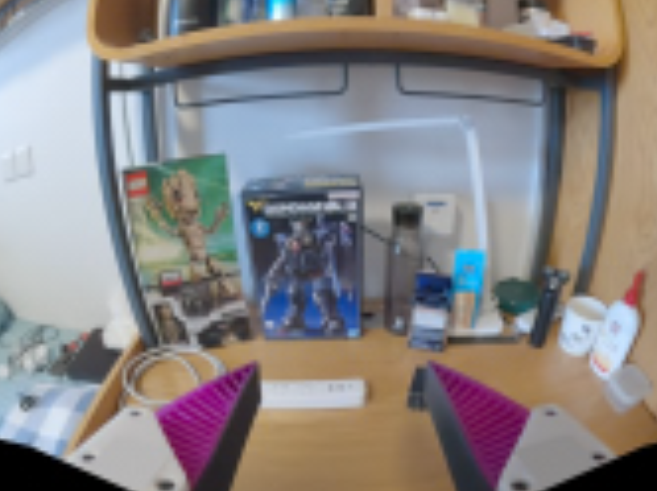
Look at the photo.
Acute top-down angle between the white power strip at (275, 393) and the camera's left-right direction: 0°
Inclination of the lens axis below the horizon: 23°
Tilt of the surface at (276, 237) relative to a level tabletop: 86°
